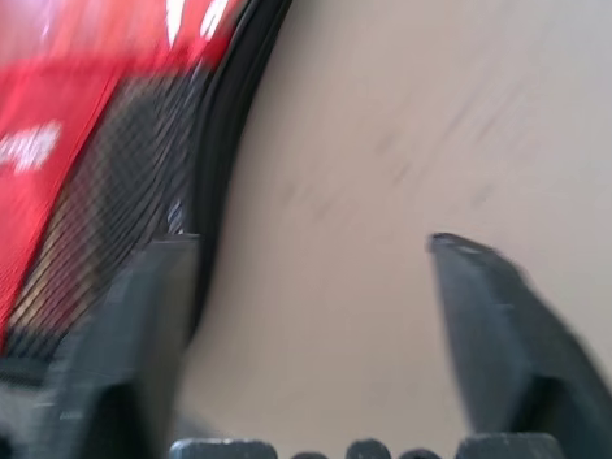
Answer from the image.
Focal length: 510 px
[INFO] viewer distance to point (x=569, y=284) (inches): 5.9
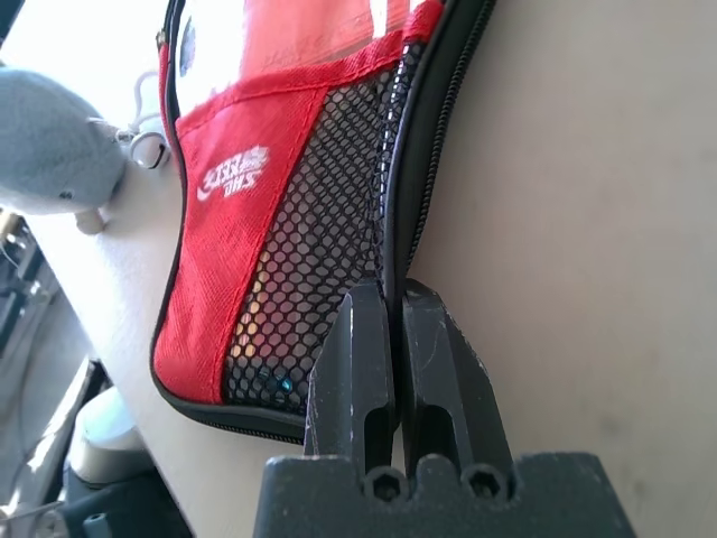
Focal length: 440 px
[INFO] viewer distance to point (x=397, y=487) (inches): 2.4
